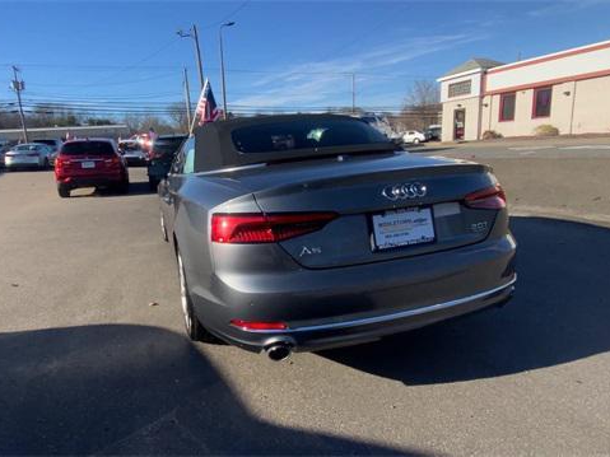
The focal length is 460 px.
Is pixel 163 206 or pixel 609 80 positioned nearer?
pixel 163 206

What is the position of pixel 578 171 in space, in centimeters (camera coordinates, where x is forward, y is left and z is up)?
(943, -536, 113)

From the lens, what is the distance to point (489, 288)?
2.76 metres

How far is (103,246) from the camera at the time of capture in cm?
645

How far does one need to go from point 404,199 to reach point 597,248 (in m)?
4.02

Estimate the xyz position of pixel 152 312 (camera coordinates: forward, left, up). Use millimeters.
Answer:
(3983, 1365, -749)

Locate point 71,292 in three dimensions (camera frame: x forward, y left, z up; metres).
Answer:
(4.53, 2.40, -0.65)

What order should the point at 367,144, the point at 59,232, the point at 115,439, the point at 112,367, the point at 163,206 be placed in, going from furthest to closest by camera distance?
the point at 59,232 > the point at 163,206 > the point at 367,144 > the point at 112,367 > the point at 115,439

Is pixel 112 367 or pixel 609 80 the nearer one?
pixel 112 367

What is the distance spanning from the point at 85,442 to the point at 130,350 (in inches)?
40.2

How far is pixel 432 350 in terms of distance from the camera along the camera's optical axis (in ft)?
10.5

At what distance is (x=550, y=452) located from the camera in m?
2.22

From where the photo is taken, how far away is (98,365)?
3031mm

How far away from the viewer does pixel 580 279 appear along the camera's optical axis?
4.45m

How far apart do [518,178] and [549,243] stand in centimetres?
463

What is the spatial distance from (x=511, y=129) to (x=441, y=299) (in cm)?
4036

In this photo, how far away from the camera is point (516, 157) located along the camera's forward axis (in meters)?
13.7

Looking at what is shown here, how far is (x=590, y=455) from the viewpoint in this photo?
2.21 m

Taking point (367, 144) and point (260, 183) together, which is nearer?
point (260, 183)

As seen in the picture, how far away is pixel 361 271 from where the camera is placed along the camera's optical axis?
7.83ft

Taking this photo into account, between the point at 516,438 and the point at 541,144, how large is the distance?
23036 millimetres

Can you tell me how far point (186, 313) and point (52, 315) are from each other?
148 centimetres

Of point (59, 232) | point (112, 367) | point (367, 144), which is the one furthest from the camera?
point (59, 232)
